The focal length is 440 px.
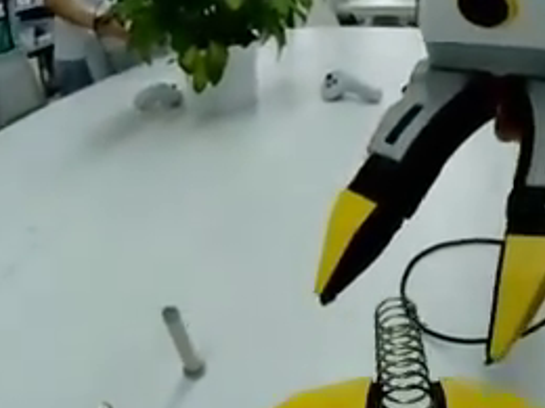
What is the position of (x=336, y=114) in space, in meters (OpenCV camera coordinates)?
(0.110, -0.158, 0.764)

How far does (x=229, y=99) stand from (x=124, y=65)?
843 mm

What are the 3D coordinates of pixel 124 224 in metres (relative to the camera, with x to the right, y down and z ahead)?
(-0.178, 0.026, 0.507)

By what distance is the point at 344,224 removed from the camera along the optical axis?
7.63 inches

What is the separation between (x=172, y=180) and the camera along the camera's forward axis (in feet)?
1.965

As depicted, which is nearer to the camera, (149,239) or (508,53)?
(508,53)

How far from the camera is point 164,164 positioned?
656 millimetres

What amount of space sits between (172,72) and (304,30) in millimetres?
836

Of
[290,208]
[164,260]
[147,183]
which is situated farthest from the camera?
[147,183]

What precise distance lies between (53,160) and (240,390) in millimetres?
636

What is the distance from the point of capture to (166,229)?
487 mm

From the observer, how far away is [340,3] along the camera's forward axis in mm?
3399

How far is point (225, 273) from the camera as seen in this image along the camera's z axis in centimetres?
40.4

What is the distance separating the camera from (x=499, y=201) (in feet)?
1.442

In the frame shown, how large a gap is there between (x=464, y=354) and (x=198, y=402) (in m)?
0.186

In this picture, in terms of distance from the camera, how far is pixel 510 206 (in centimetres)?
15.3

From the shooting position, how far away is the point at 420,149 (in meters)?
0.195

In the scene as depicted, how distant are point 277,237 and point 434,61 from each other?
27.5cm

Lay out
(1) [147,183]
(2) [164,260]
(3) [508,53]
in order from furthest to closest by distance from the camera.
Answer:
1. (1) [147,183]
2. (2) [164,260]
3. (3) [508,53]

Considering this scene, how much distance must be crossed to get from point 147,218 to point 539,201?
1.462 feet

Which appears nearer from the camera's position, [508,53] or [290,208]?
[508,53]

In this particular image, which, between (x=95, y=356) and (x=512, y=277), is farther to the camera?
(x=95, y=356)

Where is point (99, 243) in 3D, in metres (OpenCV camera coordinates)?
(-0.200, 0.046, 0.479)
